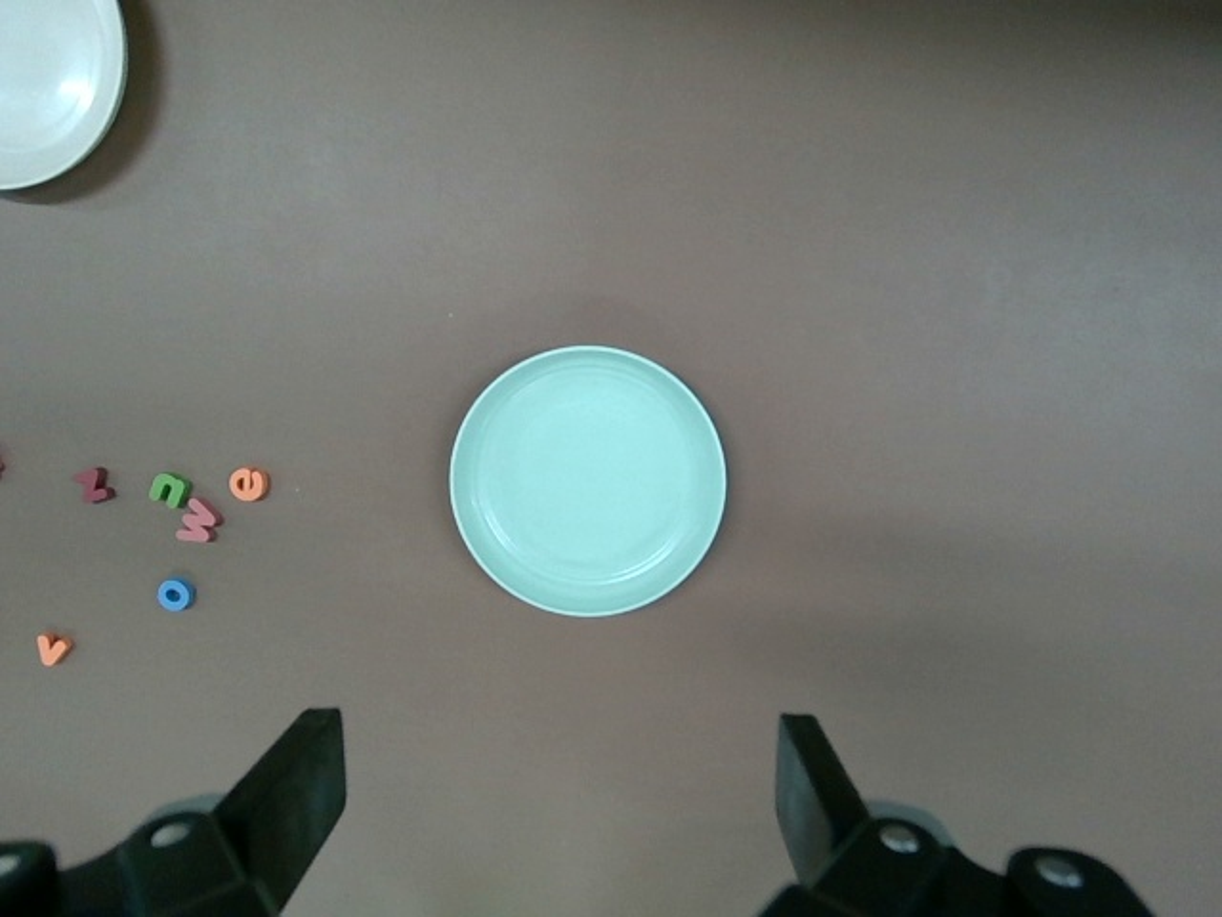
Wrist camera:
The breadth of the plate at (587, 463) is about 19.9 centimeters.
